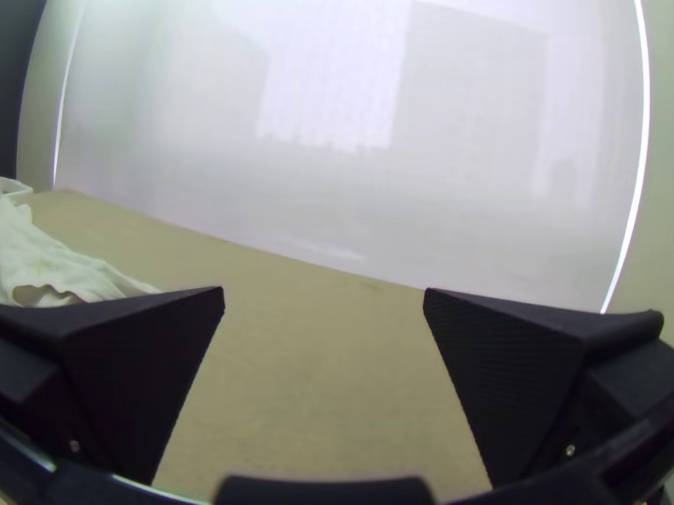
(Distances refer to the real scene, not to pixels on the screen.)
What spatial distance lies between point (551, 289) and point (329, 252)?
20.11 inches

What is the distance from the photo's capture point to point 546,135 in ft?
1.74

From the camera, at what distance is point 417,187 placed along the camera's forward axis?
2.024 ft

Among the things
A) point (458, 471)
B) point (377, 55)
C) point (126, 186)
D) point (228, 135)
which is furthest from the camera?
point (126, 186)

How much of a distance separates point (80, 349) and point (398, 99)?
2.132 ft

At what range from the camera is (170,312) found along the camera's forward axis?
74 mm

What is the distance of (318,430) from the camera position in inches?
9.18

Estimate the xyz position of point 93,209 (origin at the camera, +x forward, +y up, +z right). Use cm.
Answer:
(59.6, 8.5, -57.5)

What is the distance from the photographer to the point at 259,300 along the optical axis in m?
0.42

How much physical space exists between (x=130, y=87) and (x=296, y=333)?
86.0 centimetres

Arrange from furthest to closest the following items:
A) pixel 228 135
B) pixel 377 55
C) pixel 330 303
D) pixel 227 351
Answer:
pixel 228 135
pixel 377 55
pixel 330 303
pixel 227 351

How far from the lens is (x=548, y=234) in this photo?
0.58 m

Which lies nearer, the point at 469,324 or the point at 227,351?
the point at 469,324

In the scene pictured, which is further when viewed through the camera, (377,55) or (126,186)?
(126,186)

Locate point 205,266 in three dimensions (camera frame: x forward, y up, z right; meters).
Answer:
(0.484, -0.025, -0.209)

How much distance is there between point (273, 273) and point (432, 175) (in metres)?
0.36

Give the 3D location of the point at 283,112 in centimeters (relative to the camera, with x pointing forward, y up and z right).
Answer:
(63.8, 29.9, -11.5)

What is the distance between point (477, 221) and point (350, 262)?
279mm

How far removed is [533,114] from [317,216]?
0.51 meters

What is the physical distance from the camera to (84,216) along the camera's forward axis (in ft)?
1.76

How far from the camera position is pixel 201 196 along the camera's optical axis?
0.73m

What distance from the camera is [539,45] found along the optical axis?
0.48 meters

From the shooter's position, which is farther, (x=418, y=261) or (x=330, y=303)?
(x=418, y=261)
